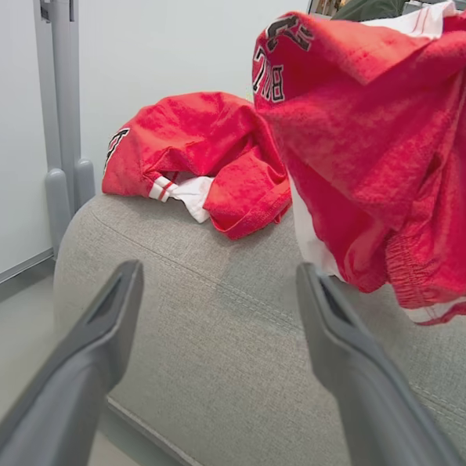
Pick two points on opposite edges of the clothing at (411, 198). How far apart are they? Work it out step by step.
True size ≈ 18.8 cm
Edge pixels: (373, 21), (439, 322)
Size in the image = sqrt((439 - 373)^2 + (322 - 21)^2) = 308 px
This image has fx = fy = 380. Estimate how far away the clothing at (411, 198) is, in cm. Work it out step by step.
Distance from the camera = focal length * true size / size in the image = 380 * 18.8 / 308 = 23.2 cm
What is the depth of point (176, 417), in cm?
39.0
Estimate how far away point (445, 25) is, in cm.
20.9
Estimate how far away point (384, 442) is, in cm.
6.3
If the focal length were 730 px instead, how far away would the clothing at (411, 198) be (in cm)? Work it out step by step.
Distance from the camera = focal length * true size / size in the image = 730 * 18.8 / 308 = 44.6 cm
